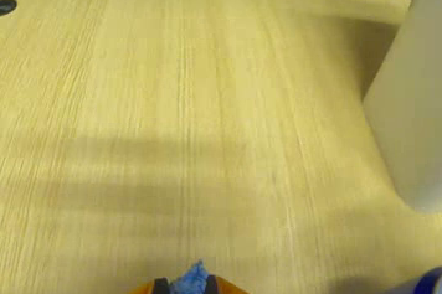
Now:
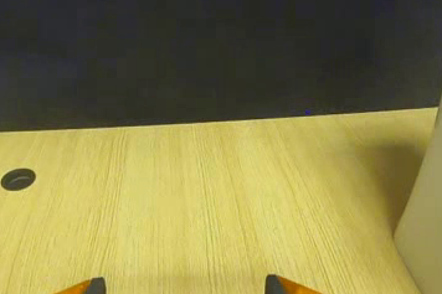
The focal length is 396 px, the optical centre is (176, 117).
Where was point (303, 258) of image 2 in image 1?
[273, 102]
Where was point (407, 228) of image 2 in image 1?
[375, 98]
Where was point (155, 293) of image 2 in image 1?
[122, 111]
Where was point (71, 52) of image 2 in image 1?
out of view
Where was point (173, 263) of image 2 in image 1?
[142, 91]
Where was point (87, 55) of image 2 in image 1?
out of view
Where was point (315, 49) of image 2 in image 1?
out of view
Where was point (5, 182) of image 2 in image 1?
out of view
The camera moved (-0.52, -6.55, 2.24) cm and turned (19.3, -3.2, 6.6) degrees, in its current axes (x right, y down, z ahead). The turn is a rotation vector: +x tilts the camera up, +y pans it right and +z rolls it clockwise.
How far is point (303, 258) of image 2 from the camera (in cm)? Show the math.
Match in image 1: (273, 102)
Lens distortion: too large to triangulate
Estimated depth ≈ 41.5 cm
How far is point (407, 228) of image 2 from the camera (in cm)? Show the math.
Match in image 1: (375, 98)
Lens distortion: too large to triangulate
Estimated depth ≈ 39.2 cm
